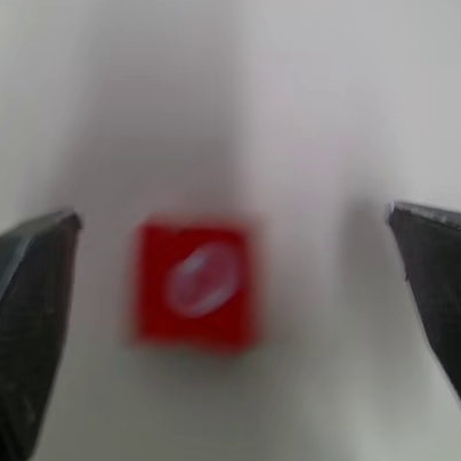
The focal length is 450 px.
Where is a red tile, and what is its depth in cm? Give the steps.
Position in the image: (195, 281)
Opposite edges: (194, 343), (199, 222)
Apparent span = √((199 - 194)² + (343 - 222)²) = 121 px
Real span ≈ 2.9 cm
Distance = focal length · real span / apparent span = 450 · 2.9 / 121 = 10.8 cm
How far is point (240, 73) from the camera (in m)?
0.135
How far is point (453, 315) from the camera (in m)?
0.077
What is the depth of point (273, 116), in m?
0.130
